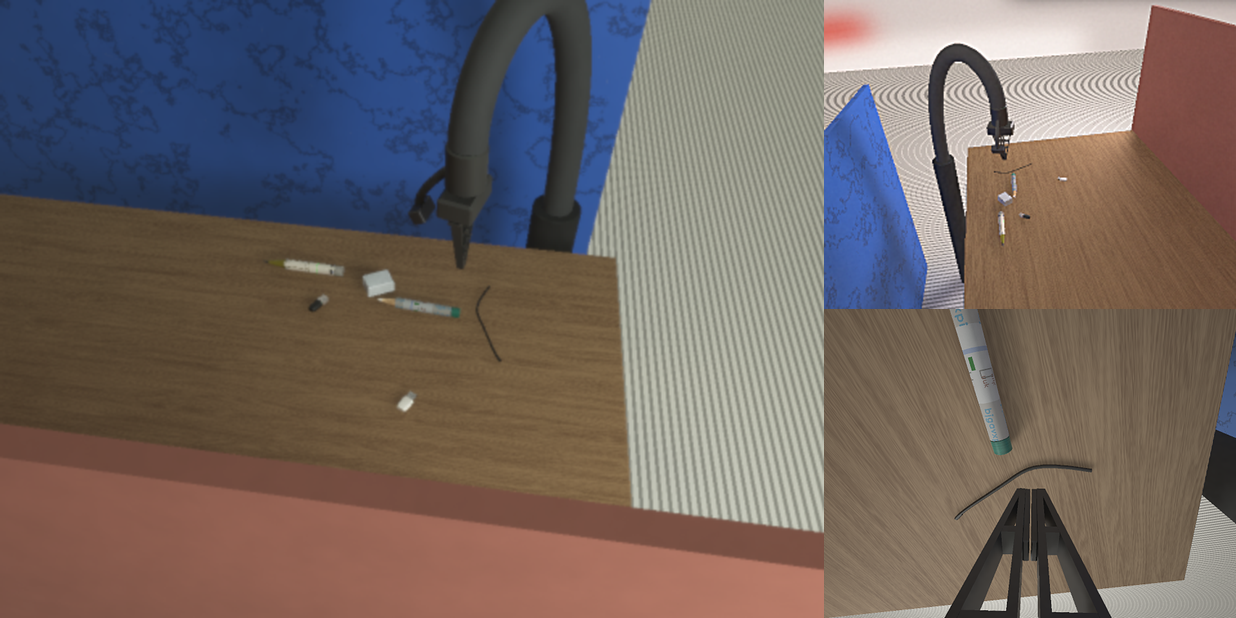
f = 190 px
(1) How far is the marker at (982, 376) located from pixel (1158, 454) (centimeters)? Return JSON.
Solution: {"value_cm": 16.6}
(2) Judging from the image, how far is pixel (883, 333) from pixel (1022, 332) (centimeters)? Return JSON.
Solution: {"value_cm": 9.9}
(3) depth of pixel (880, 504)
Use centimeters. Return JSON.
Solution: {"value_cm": 21.8}
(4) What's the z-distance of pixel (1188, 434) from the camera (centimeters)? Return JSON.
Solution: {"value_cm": 16.6}
